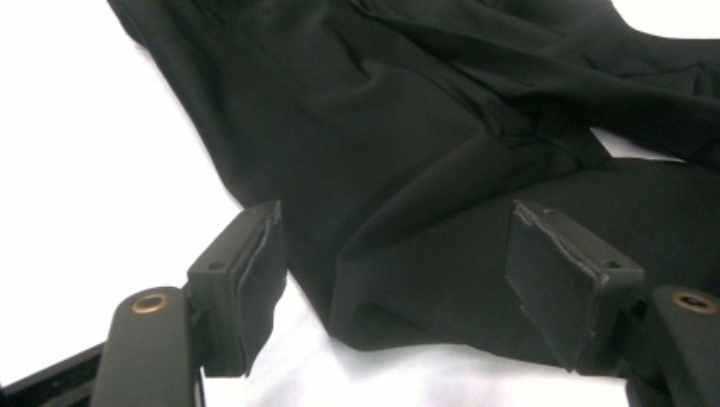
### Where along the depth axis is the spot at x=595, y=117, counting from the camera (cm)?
Somewhere near 19.7 centimetres.

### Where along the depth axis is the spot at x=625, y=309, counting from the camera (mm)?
That's 65 millimetres.

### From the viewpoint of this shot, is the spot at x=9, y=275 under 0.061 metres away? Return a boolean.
False

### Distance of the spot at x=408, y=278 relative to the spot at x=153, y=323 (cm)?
Just about 9.5 centimetres.

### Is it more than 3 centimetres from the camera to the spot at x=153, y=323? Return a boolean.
True

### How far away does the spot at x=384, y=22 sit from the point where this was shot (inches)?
I'd say 8.7 inches.

